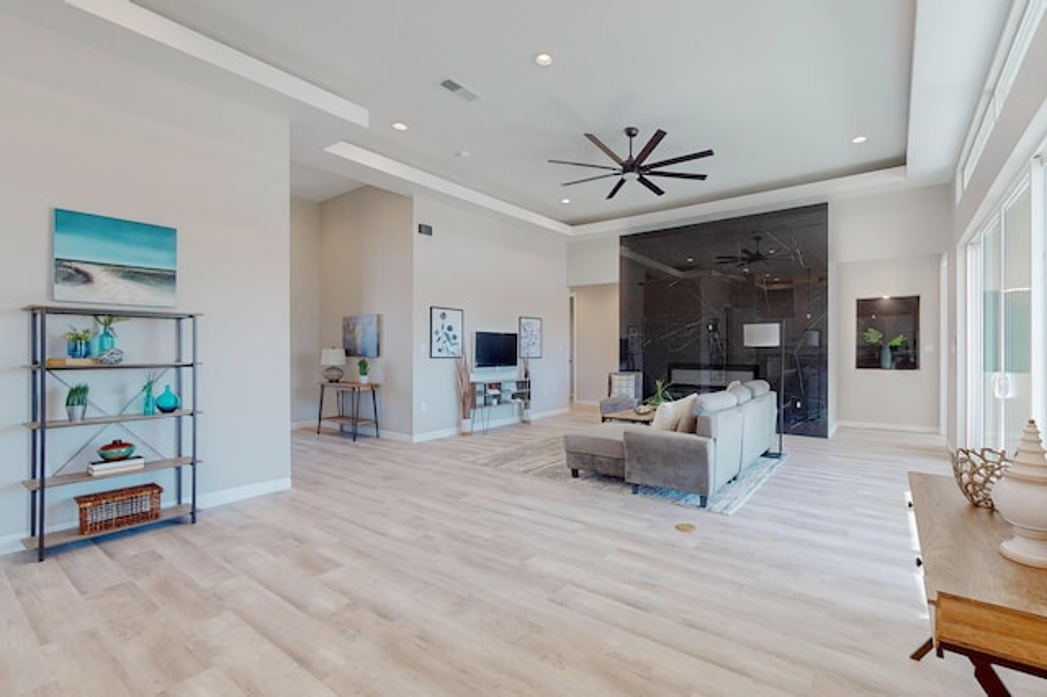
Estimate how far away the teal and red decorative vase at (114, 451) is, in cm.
343.2
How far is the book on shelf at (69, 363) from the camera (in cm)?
318.4
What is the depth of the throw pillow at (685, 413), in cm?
433.2
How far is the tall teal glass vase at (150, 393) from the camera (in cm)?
361.3
